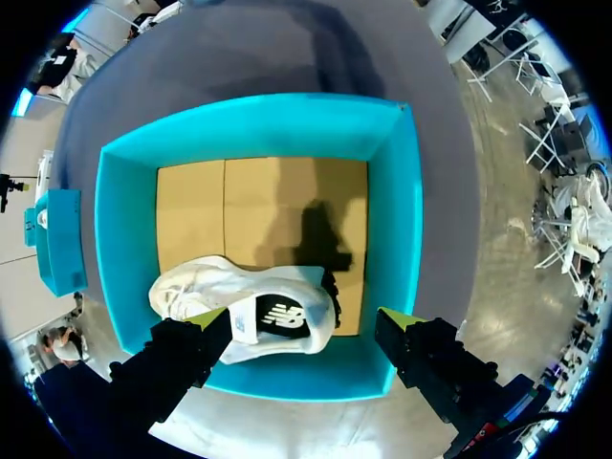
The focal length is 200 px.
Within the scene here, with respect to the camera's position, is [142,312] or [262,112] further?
[142,312]

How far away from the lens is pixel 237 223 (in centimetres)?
28.9

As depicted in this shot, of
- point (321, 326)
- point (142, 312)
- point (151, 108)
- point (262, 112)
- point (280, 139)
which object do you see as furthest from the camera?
point (151, 108)

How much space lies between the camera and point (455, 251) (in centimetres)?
28.2

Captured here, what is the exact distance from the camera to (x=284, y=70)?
26.6 centimetres

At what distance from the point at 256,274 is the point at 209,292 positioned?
73 millimetres

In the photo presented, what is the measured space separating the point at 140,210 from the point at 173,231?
73 millimetres

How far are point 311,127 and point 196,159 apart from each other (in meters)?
0.19

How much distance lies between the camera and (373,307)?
238 mm

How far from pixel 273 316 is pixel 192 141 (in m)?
0.25

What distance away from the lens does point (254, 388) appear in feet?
0.59

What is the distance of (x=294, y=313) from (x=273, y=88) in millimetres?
346

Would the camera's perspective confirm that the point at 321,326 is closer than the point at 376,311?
Yes

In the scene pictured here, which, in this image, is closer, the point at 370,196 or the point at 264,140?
the point at 264,140

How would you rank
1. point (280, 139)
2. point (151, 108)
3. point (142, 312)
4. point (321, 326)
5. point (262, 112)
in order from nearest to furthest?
point (262, 112), point (321, 326), point (280, 139), point (142, 312), point (151, 108)

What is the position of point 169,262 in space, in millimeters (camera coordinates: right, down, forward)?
(-238, 50, 298)

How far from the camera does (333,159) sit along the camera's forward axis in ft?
0.90

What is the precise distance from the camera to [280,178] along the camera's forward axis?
0.923 feet

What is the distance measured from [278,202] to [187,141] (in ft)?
0.50

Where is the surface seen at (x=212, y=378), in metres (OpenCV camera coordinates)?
(-0.114, 0.179, 0.184)

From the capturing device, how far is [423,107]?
26.1cm

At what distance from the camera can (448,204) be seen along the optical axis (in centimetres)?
27.5

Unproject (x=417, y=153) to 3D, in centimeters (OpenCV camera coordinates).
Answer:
(9.4, -6.7, 14.0)
